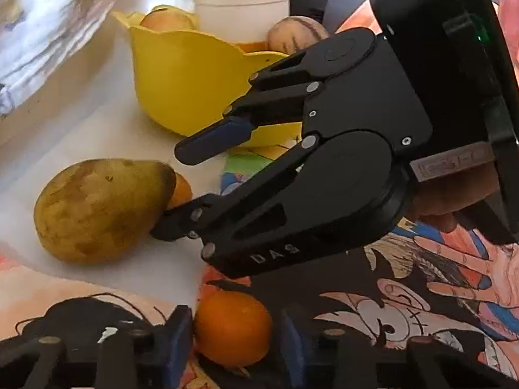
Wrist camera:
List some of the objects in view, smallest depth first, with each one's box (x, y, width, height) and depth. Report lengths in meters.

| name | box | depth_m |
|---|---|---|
| orange fruit | [194, 289, 77, 79] | 0.153 |
| orange fruit | [166, 173, 27, 37] | 0.216 |
| brown striped fruit | [267, 16, 62, 38] | 0.268 |
| yellow bowl | [112, 12, 188, 136] | 0.287 |

